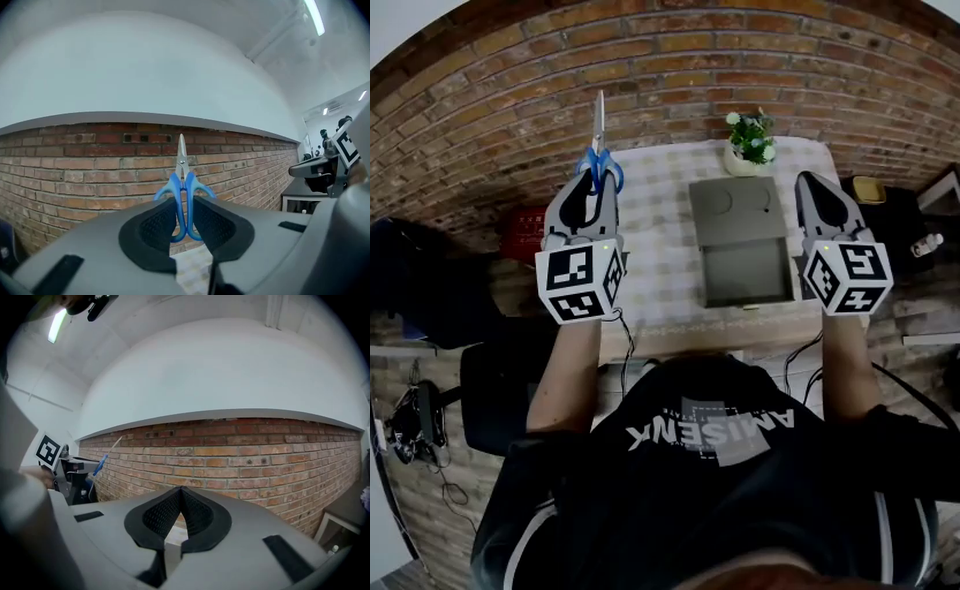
Question: Which is further into the scene, the surface at [218, 91] or the surface at [256, 105]?
Answer: surface at [256, 105]

Question: In this picture, how far from the camera is the surface at [206, 63] (inches)? Number only.
Answer: 22.0

Question: Of the two, the surface at [230, 144] and the surface at [144, 95], which one is farther back?
Answer: surface at [230, 144]

Question: distance camera the surface at [125, 165]
[inches] Number only.
Answer: 15.2

Question: Is the surface at [261, 80] less than 83 inches out from the lens?
Answer: Yes

